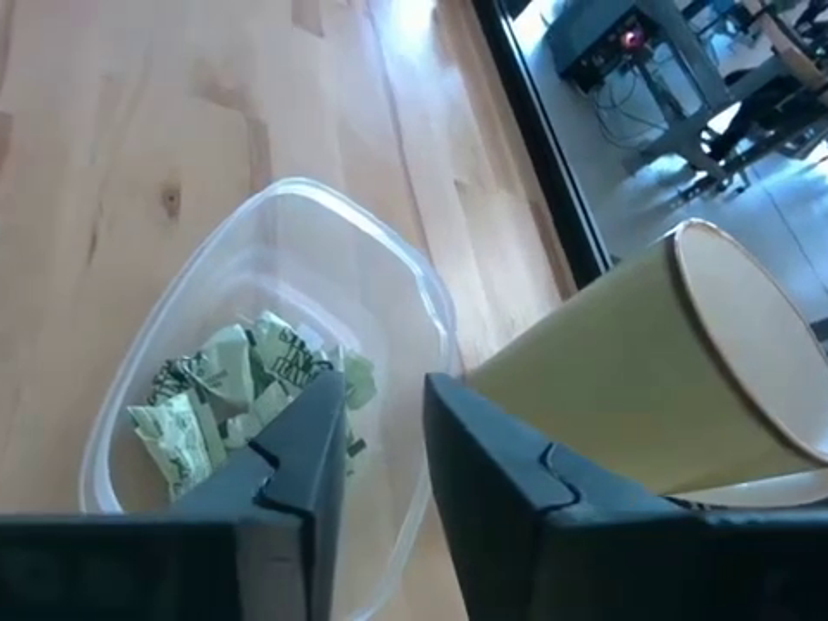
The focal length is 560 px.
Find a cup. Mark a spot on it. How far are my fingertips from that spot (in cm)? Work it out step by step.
Where the fingertips would meet: at (398, 402), depth ≈ 10.9 cm
Cup: at (670, 373), depth ≈ 18.0 cm
Ahead = object depth - fingertip depth = 18.0 - 10.9 = 7.1 cm
Right of the fingertips ≈ 9.5 cm
Down from the fingertips ≈ 0.3 cm
Straight-line distance = sqrt(ahead^2 + right^2 + down^2) = sqrt(7.1^2 + 9.5^2 + 0.3^2) = 11.9 cm
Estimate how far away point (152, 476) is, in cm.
17.4
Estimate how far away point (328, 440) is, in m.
0.076
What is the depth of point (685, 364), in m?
0.176
